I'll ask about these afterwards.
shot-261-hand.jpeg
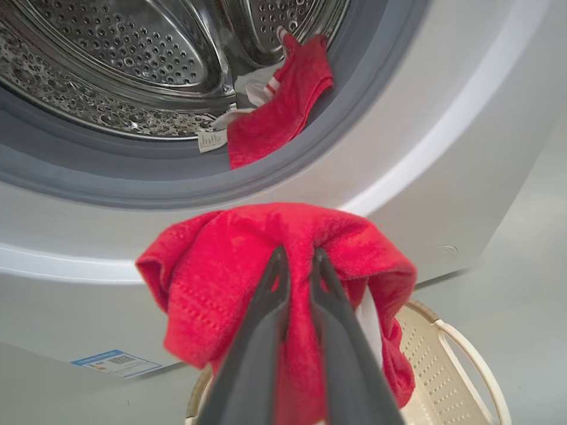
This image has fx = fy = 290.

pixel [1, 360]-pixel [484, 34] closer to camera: pixel [484, 34]
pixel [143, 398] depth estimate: 360 millimetres
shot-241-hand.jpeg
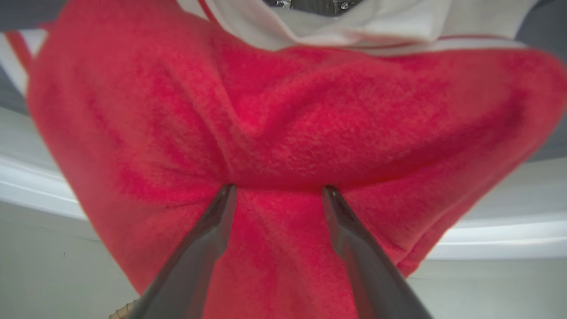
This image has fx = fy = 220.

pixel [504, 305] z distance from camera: 414 millimetres
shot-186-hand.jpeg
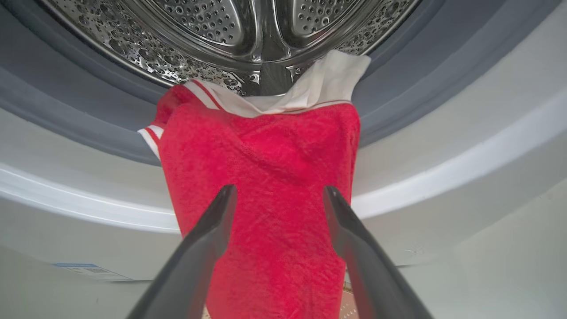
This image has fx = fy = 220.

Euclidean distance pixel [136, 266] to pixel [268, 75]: 374 millimetres
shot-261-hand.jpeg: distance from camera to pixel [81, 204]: 227 millimetres
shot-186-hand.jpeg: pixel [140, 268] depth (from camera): 282 millimetres
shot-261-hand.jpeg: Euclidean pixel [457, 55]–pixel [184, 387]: 449 millimetres
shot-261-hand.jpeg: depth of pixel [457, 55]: 177 millimetres
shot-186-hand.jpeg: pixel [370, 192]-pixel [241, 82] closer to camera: pixel [370, 192]
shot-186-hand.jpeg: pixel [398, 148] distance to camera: 158 millimetres
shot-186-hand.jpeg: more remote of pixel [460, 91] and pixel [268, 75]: pixel [268, 75]
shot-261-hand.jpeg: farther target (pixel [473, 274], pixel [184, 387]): pixel [473, 274]
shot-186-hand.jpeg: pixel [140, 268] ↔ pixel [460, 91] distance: 379 millimetres
